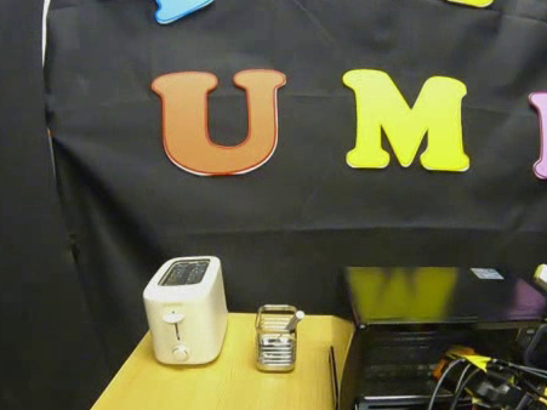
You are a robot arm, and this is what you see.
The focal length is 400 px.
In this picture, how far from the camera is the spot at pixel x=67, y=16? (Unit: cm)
76.8

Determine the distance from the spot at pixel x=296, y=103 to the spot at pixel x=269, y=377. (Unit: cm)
65.7

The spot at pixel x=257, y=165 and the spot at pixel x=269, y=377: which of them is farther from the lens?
spot at pixel x=257, y=165

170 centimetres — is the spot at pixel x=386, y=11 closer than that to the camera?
Yes

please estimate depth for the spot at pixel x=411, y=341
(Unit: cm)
42.4

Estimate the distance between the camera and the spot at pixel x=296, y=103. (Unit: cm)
86.7

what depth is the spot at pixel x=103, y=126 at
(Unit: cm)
83.3

